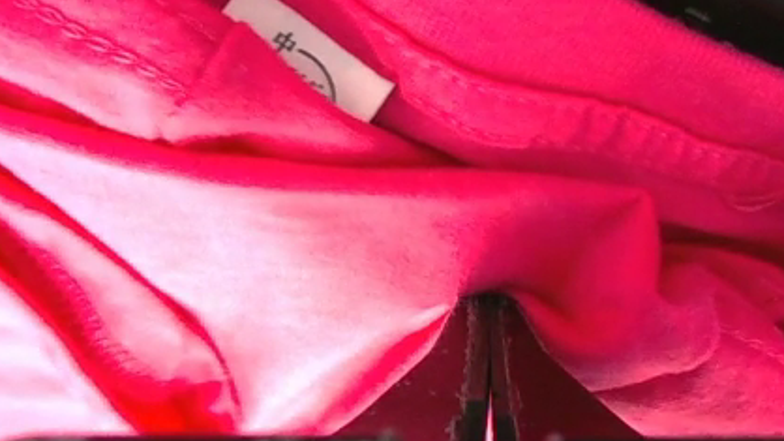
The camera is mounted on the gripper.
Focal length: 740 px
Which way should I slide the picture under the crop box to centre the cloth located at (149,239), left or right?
right
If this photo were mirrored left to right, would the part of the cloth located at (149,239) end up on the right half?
yes
